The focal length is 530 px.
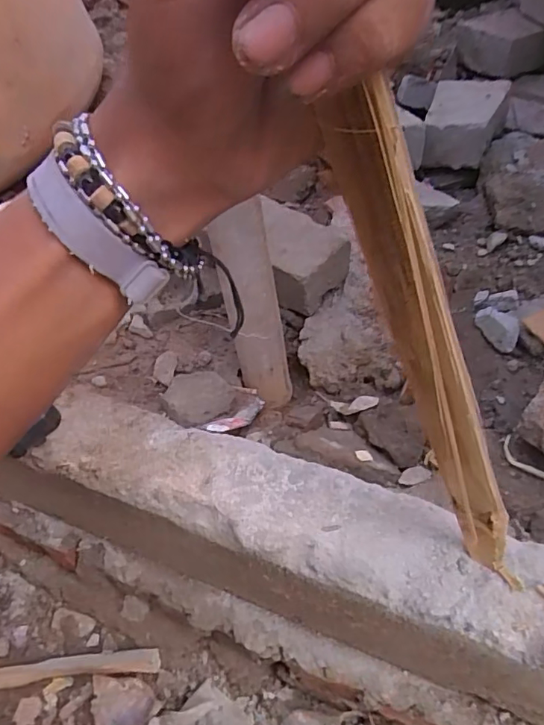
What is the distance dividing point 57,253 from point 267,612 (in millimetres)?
394

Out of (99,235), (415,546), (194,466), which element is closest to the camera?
(99,235)

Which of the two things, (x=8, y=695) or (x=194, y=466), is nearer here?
(x=194, y=466)

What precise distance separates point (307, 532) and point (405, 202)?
24.2 centimetres

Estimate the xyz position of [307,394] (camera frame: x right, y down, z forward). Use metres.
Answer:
(0.044, 0.040, 0.660)

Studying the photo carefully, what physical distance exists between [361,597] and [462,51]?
3.762 ft

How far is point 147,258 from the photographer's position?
19.1 cm

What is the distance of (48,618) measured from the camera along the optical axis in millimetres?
597

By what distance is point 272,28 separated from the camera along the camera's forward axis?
12.0 centimetres

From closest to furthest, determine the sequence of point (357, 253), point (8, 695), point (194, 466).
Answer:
point (194, 466) < point (8, 695) < point (357, 253)

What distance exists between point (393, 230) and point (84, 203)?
0.107 m

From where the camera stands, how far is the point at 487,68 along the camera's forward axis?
1069mm

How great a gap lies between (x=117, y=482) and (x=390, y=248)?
0.902 feet

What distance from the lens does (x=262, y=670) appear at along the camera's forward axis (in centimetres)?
52.8

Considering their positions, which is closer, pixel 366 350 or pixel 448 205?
pixel 366 350

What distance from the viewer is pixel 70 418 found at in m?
0.418

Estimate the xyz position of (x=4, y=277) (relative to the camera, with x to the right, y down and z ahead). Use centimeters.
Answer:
(-9.5, -3.0, 18.8)

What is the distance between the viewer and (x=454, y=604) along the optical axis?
0.309 metres

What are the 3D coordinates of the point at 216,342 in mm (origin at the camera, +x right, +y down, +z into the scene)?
(-74, -26, 703)

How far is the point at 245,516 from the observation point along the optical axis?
0.354 meters

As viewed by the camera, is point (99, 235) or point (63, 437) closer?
point (99, 235)

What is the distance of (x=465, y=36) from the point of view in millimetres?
1081
